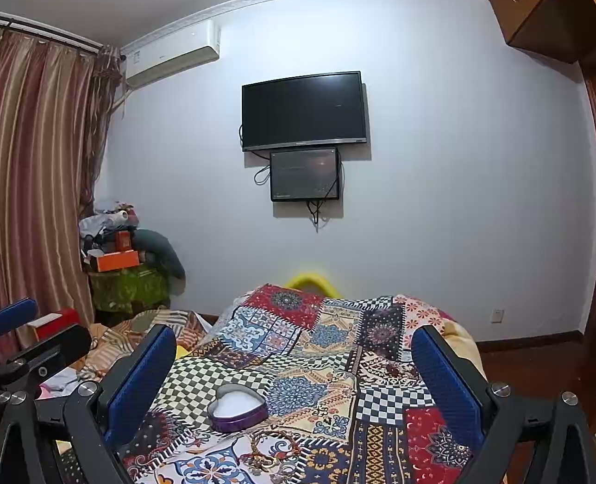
please estimate depth for the spot at column 116, row 87
Round it.
6 feet
Who's farther from the camera here, the spot at column 487, row 186 or the spot at column 201, row 179?
the spot at column 201, row 179
Which is nearer in depth, the spot at column 181, row 195 or the spot at column 505, row 145?
the spot at column 505, row 145
The spot at column 535, row 252 — depth? Round it.
4 feet
Give the depth of the spot at column 444, row 179 relative to the camera. Round it.
5 feet
Quick check: how far is the spot at column 201, row 179 from the spot at column 444, row 179? Round it.
5 feet
The spot at column 487, row 186 is how far from the spot at column 535, row 252? Round it.
2 feet
I want to know how far the spot at column 505, row 145 is from the spot at column 181, row 195. Round it.
7 feet
